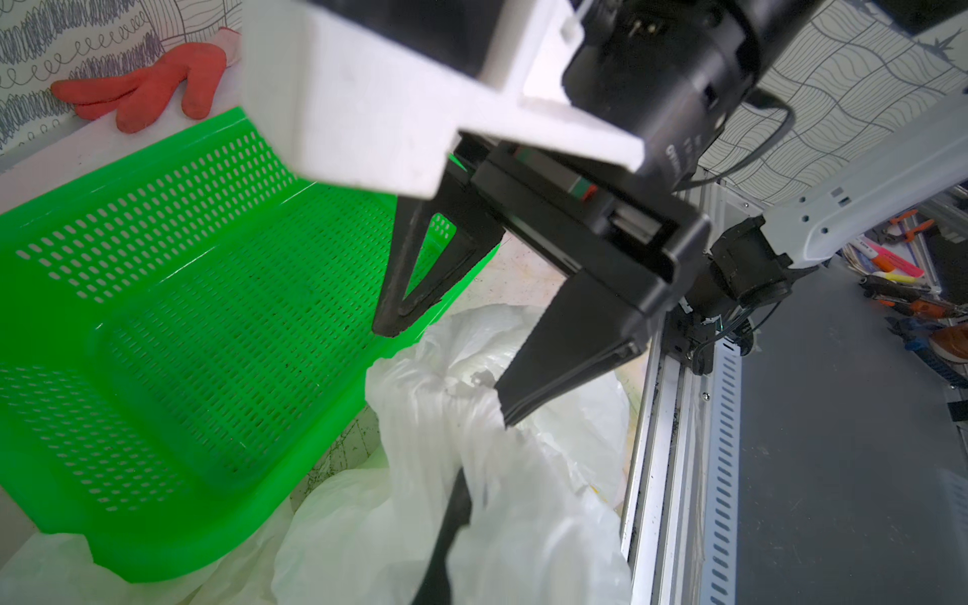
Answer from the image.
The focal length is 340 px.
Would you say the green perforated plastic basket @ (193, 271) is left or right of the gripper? left
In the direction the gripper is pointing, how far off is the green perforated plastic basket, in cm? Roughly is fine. 25 cm
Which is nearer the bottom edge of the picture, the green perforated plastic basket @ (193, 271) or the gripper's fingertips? the gripper's fingertips
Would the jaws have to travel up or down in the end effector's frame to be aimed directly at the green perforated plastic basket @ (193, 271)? down
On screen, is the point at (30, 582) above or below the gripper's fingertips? below
